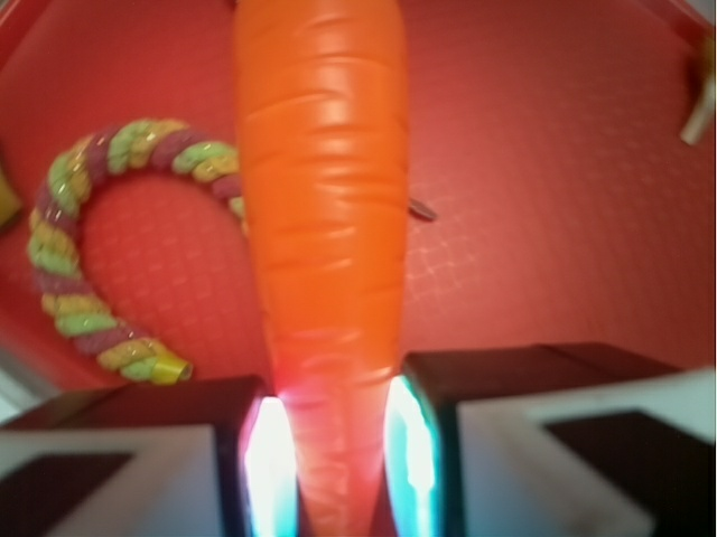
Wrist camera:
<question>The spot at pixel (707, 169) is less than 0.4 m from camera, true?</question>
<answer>Yes</answer>
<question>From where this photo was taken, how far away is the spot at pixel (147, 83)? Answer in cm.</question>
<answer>15.3 cm</answer>
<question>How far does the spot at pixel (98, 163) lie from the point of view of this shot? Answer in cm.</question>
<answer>13.6 cm</answer>
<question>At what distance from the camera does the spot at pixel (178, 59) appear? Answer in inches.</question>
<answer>6.1 in</answer>
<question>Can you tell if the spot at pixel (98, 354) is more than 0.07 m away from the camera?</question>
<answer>Yes</answer>
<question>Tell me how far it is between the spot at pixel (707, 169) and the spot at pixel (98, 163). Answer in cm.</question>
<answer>26.3 cm</answer>
